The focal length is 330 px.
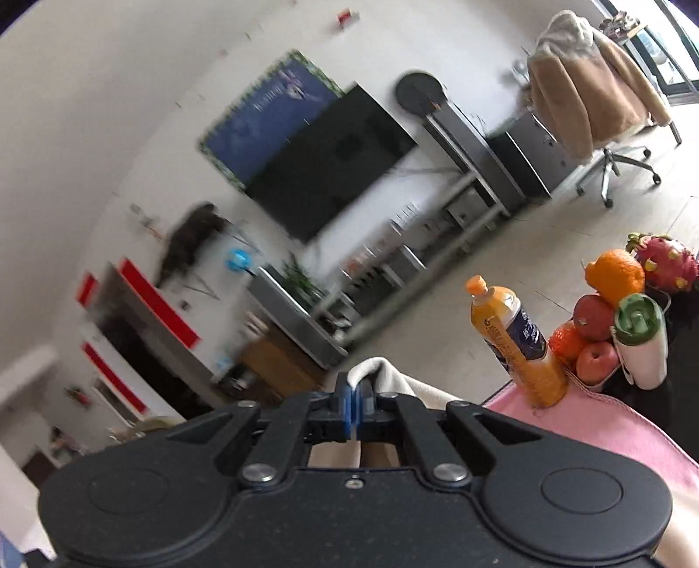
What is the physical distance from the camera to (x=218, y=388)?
2.58 metres

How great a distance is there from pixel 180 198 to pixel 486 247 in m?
2.47

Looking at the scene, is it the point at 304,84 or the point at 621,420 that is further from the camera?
the point at 304,84

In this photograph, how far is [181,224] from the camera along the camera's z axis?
2.29 meters

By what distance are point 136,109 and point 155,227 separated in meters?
1.08

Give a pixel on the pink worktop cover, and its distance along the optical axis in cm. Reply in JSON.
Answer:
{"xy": [612, 424], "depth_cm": 37.2}

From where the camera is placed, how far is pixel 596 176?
63.30 inches

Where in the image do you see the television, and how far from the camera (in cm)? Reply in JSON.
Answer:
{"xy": [328, 166], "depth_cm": 223.0}

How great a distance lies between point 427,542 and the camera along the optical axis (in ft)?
0.13

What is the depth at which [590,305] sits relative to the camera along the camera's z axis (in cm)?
45.3

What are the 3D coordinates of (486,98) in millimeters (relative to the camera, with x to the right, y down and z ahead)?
(994, -1562, 2018)

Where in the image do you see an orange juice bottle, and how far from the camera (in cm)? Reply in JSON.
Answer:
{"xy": [520, 345], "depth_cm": 46.5}

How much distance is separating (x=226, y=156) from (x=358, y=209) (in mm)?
1148

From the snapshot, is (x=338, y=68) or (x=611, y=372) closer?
(x=611, y=372)

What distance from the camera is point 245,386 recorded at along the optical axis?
8.152 ft

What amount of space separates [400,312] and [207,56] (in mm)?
2687

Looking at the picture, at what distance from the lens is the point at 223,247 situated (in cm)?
246.1

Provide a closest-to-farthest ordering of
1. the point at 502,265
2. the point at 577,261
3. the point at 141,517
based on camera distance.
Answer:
the point at 141,517 → the point at 577,261 → the point at 502,265

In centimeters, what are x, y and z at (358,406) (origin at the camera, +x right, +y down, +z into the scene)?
(0.1, 3.4, 10.1)

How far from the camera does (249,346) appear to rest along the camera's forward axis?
2348mm

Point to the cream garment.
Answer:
(393, 378)

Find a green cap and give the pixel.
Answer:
(641, 338)

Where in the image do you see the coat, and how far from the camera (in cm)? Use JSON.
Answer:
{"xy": [586, 83], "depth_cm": 90.0}
